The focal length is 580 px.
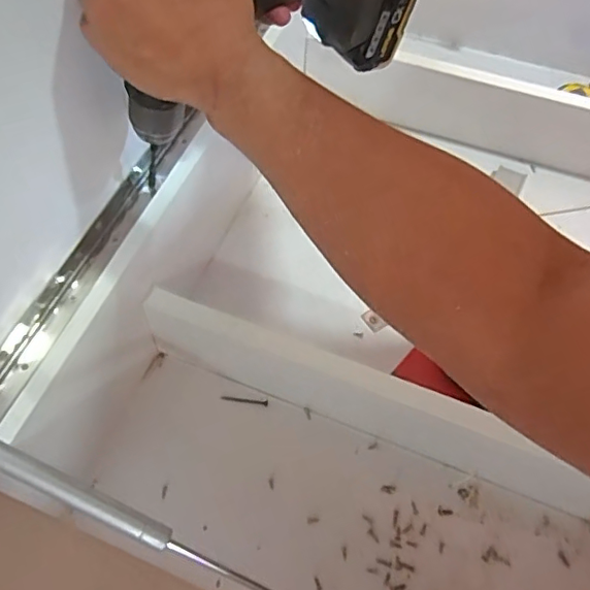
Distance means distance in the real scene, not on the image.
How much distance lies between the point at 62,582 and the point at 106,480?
0.639 ft

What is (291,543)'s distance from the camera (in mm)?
515

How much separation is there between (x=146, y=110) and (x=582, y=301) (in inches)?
12.95

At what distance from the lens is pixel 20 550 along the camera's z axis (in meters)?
0.347

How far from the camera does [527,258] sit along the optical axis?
0.260 metres

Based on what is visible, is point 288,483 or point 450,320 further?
point 288,483

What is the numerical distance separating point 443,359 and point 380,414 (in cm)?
33.0

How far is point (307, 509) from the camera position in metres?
0.533

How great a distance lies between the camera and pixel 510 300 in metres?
0.244

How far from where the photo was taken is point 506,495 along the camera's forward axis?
54.8cm

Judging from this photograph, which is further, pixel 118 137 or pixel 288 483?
pixel 288 483

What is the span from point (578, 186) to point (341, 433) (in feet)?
1.466

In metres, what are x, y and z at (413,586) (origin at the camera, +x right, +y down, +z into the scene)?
(0.099, 0.246, 0.503)

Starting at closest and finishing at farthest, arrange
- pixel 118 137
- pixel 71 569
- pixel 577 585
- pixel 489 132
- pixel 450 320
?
pixel 450 320
pixel 71 569
pixel 118 137
pixel 577 585
pixel 489 132

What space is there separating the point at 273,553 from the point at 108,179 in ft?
1.151

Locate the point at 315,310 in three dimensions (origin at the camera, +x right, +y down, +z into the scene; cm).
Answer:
(2.1, 1.7, 64.3)

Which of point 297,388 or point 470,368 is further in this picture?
point 297,388

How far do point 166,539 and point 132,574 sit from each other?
0.026 metres

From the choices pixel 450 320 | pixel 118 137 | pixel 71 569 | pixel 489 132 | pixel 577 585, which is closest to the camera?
pixel 450 320

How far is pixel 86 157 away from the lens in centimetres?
44.3

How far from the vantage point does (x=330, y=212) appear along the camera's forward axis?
0.293 meters

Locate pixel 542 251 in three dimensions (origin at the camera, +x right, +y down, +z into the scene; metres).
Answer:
(0.111, -0.020, 0.263)

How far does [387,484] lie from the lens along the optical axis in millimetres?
548
